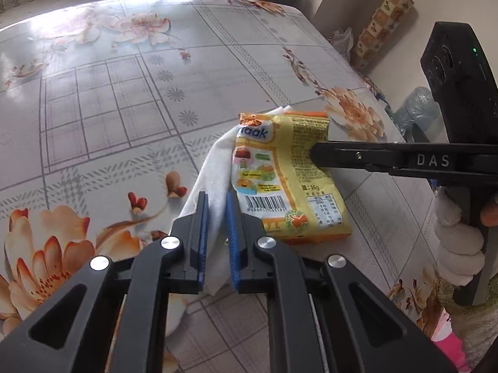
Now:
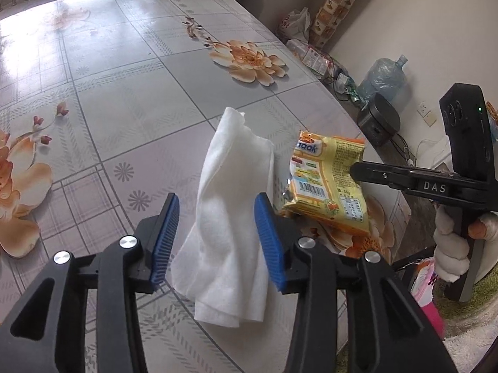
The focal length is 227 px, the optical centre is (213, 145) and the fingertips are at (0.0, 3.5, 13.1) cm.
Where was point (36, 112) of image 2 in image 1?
[130, 186]
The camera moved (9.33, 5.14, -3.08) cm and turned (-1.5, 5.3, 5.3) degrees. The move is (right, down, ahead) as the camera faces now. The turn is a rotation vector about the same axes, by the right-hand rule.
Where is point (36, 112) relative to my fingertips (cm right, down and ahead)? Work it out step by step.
In image 1: (130, 186)
Lens distortion: too large to triangulate
Depth ≈ 14.4 cm
Right of the camera ≈ -14.7 cm
Down from the camera ≈ -2.7 cm
From the fingertips = (right, down, depth) − fingertips = (-14.7, -2.7, 14.4) − (0.0, 3.5, 13.1) = (-14.7, -6.2, 1.3) cm
Between the fingers? no
